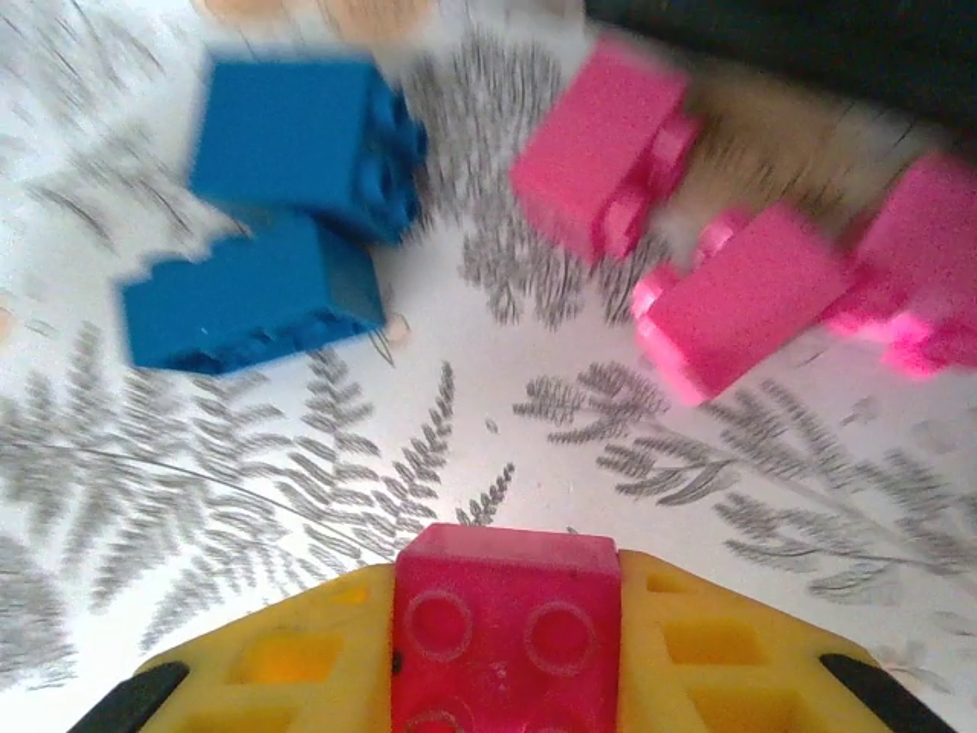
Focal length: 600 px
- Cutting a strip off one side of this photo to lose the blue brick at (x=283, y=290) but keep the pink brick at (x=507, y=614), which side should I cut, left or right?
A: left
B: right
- A
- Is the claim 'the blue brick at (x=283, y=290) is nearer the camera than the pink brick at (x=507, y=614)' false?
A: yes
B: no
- A
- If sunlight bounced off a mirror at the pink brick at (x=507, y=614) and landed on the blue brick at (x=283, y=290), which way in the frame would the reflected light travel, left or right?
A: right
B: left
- B
